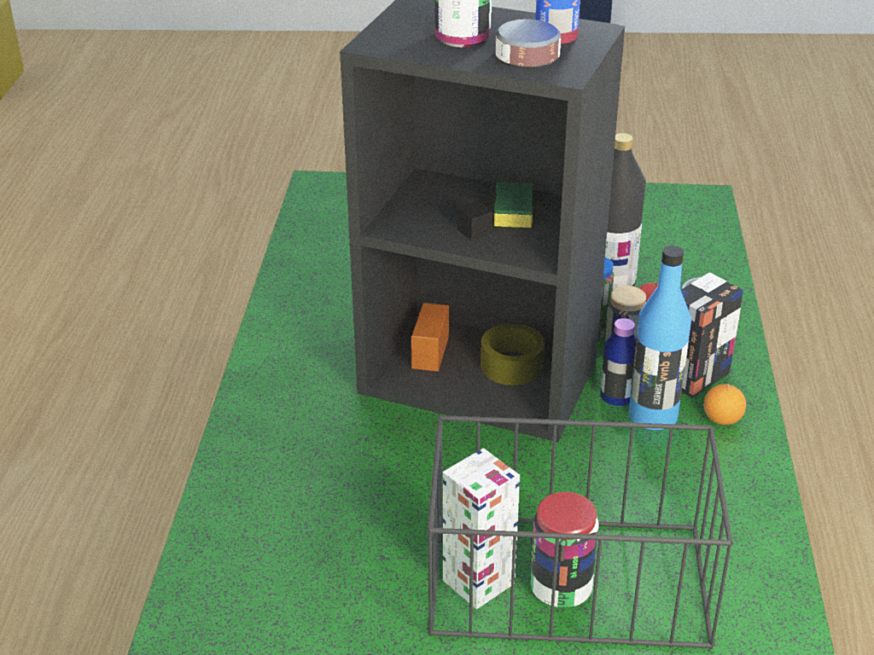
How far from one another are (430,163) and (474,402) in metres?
0.380

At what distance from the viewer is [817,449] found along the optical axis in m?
2.871

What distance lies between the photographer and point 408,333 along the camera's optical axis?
2151 millimetres

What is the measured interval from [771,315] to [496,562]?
72.21 inches

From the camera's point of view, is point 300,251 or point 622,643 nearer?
point 622,643

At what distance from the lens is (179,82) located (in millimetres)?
4424

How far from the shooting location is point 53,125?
163.86 inches

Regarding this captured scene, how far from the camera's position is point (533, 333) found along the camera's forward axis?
207.0cm

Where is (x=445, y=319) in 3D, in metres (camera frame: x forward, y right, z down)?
(2.079, 0.013, -0.013)

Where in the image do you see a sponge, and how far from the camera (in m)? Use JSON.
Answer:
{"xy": [514, 205], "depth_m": 1.882}

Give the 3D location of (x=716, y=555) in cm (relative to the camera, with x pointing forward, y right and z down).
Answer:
(160.6, 34.9, 28.5)

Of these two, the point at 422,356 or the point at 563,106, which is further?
the point at 422,356

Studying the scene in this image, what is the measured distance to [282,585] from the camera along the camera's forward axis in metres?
1.719

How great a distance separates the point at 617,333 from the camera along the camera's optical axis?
1961mm

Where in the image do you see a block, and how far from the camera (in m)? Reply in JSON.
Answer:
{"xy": [430, 337], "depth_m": 2.031}

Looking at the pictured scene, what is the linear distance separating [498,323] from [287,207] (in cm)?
59.4

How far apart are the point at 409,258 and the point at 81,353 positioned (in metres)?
1.366

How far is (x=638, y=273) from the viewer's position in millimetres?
2329
